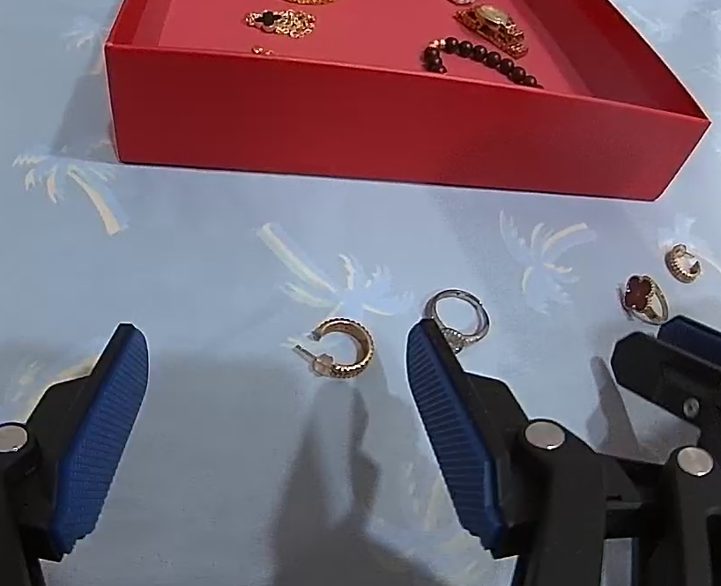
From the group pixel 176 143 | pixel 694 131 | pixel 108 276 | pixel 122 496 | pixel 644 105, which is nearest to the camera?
pixel 122 496

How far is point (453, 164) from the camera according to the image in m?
0.193

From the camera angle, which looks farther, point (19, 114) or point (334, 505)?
point (19, 114)

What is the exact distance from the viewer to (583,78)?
0.912ft

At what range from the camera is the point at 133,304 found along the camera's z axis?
0.476ft

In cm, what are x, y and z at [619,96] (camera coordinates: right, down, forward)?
(14.0, -9.5, 25.0)

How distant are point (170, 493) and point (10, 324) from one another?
66mm

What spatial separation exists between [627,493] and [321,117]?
13.9 centimetres

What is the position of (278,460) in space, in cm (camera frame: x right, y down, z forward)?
(-1.9, 4.3, 13.2)

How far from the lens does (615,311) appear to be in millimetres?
187

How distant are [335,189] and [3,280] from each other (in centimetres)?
11.6

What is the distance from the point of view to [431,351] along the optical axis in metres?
0.111

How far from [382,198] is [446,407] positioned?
108mm

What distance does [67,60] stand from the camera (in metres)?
0.199

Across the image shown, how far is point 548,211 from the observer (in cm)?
20.8

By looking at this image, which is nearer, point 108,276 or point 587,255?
point 108,276

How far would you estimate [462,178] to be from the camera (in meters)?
0.200

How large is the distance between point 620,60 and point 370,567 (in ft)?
0.849

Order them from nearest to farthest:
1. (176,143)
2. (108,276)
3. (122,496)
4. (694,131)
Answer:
(122,496) < (108,276) < (176,143) < (694,131)

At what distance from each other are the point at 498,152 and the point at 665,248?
0.095 m

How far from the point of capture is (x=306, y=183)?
187 millimetres

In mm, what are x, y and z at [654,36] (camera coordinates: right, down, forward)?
(236, -180, 340)

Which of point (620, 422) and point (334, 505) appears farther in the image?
point (620, 422)
